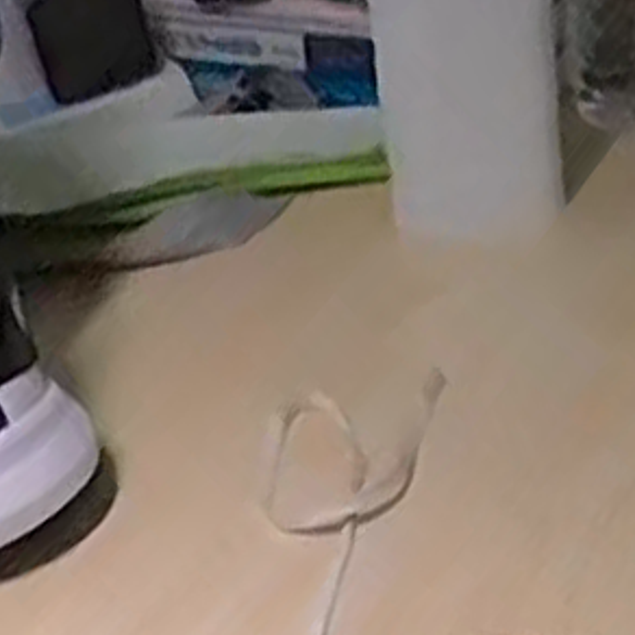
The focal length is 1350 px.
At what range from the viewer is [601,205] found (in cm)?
74.7

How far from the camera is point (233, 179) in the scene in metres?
0.660

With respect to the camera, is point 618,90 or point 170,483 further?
point 618,90

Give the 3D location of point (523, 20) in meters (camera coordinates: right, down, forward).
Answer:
(0.092, -0.133, 0.601)

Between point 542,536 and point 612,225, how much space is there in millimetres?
306

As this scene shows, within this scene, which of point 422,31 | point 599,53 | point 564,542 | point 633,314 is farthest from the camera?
point 599,53

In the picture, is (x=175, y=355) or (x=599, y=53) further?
(x=599, y=53)

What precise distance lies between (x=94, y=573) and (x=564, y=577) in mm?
168

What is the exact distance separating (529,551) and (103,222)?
0.301 meters

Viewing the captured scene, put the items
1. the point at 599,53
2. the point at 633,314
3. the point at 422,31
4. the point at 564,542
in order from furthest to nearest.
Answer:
the point at 599,53, the point at 422,31, the point at 633,314, the point at 564,542

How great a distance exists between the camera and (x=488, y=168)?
0.614m

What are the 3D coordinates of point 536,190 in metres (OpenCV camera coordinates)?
(0.103, -0.060, 0.631)

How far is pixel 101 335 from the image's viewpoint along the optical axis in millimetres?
603

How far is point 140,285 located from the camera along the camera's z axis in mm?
619

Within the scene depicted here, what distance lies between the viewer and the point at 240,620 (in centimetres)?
46.1

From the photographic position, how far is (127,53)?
0.783 m

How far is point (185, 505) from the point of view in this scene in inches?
20.13

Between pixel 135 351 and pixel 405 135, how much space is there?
0.520ft

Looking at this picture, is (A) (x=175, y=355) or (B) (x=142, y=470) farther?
(A) (x=175, y=355)

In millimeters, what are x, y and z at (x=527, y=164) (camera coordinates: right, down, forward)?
(98, -72, 625)

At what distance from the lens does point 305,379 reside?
56.5cm

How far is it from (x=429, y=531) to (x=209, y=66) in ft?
1.402

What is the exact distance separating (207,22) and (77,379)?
30.8 centimetres
